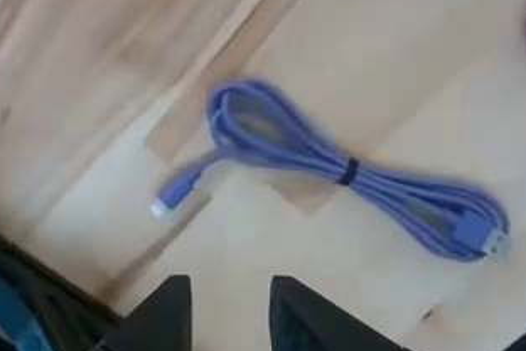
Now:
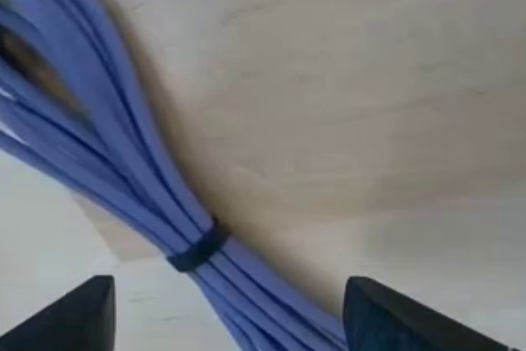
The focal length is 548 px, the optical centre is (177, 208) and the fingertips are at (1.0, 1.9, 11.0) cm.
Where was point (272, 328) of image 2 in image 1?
[393, 194]
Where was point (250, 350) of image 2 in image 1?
[389, 213]
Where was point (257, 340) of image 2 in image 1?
[390, 204]
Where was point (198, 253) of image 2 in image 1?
[350, 174]
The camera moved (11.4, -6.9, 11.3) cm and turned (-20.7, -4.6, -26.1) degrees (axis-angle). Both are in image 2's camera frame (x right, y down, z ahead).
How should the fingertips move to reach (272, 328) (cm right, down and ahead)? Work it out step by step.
Same point in image 1: (393, 194)
Lens distortion: small
Corrected for the turn = (393, 194) rotated by (20.7, 4.6, 26.1) degrees = (484, 108)
Shift in y = 108 - 328 = -220 px
Pixels from centre = 108 - 208 = -100 px
Depth = (focal length · move down - pixels from centre · move ahead) / shift = (548 · (-6.9) - (-100) · 11.3) / (-220) = (-3781.2 - (-1130)) / (-220) = -2651.2 / (-220) = 12.1 cm
Right of the camera = (x - centre x) · depth / focal length = (272 - 177) · 12.1 / 548 = 2.1 cm
Down from the camera = (y - centre y) · depth / focal length = (328 - 208) · 12.1 / 548 = 2.6 cm
From the fingertips = (right, down, depth) - fingertips = (2.1, 2.6, 12.1) - (1.0, 1.9, 11.0) = (1.1, 0.7, 1.1) cm
Between the fingers? maybe
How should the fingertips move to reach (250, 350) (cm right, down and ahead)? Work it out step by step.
Same point in image 1: (389, 213)
Lens distortion: small
Corrected for the turn = (389, 213) rotated by (20.7, 4.6, 26.1) degrees = (468, 124)
Shift in y = 124 - 350 = -226 px
Pixels from centre = 124 - 208 = -84 px
Depth = (focal length · move down - pixels from centre · move ahead) / shift = (548 · (-6.9) - (-84) · 11.3) / (-226) = (-3781.2 - (-949.2)) / (-226) = -2832 / (-226) = 12.5 cm
Right of the camera = (x - centre x) · depth / focal length = (250 - 177) · 12.5 / 548 = 1.7 cm
Down from the camera = (y - centre y) · depth / focal length = (350 - 208) · 12.5 / 548 = 3.2 cm
From the fingertips = (right, down, depth) - fingertips = (1.7, 3.2, 12.5) - (1.0, 1.9, 11.0) = (0.7, 1.3, 1.5) cm
Between the fingers? maybe
